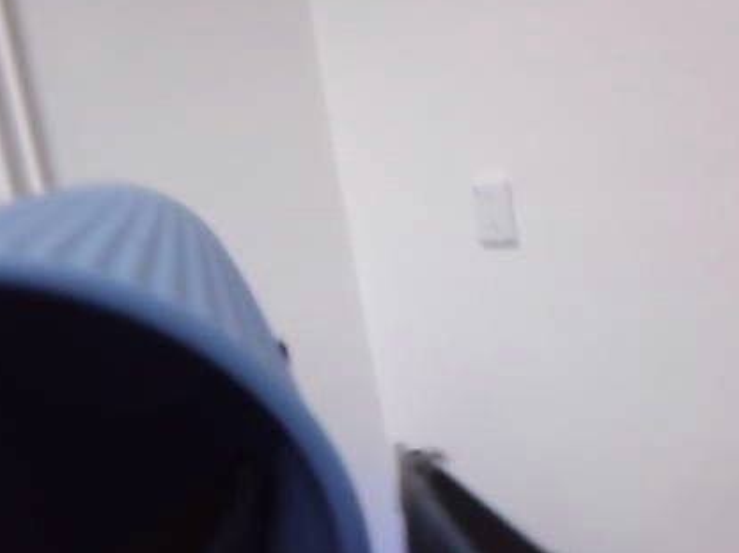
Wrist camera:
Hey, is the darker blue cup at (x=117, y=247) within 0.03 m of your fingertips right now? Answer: No.
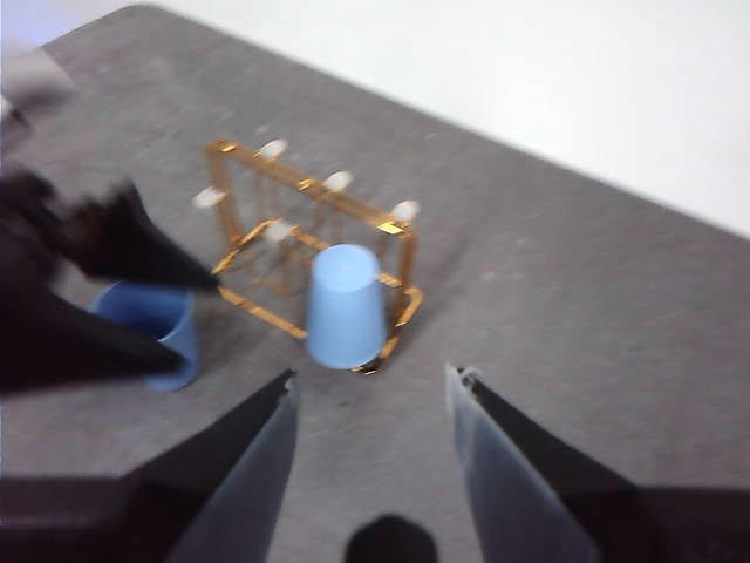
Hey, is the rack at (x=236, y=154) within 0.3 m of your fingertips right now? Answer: No.
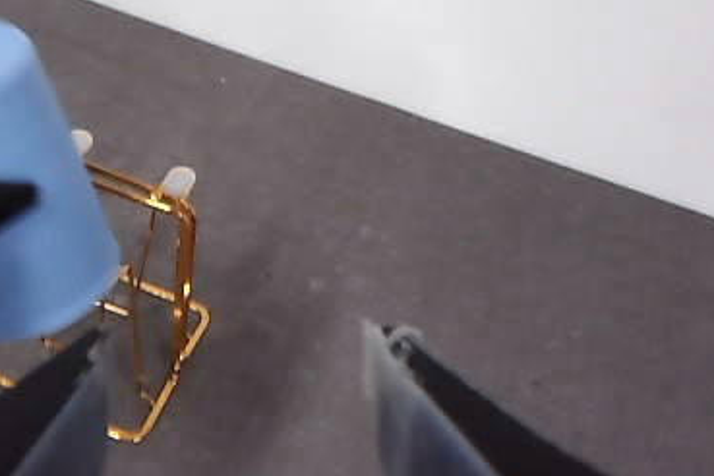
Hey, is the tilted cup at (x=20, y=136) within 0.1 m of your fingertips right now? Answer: No.
